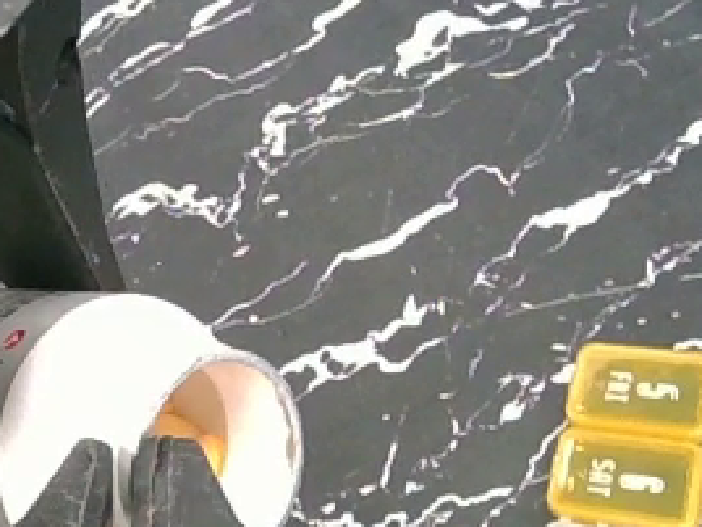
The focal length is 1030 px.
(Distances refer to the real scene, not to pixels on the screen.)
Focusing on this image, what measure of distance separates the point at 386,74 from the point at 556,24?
2.89 inches

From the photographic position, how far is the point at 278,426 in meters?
0.165

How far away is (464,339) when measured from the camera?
0.378m

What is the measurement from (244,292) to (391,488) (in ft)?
0.366

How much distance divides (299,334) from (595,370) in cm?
11.9

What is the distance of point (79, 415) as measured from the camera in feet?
0.500

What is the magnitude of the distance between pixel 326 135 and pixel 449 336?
12.5 centimetres

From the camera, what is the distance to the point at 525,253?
39.3cm

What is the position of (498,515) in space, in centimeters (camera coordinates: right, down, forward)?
(4.6, 8.0, 33.4)

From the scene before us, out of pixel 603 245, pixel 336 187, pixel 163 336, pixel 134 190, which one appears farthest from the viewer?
pixel 134 190

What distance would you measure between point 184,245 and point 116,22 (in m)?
0.181

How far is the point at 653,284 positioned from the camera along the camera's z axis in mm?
370

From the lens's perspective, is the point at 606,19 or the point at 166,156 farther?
the point at 166,156

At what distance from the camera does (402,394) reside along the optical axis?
1.218ft

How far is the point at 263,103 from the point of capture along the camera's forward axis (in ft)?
1.598

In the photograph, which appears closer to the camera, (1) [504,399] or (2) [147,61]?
(1) [504,399]

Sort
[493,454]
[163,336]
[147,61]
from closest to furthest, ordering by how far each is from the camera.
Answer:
[163,336] < [493,454] < [147,61]

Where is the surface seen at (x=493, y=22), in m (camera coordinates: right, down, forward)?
(0.060, -0.104, 0.473)

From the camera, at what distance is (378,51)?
485 millimetres

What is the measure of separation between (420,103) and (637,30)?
0.294 feet

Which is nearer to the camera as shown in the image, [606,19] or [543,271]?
[543,271]

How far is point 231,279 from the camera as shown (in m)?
0.428

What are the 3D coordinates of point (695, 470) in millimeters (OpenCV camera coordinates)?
(95, 58, 301)
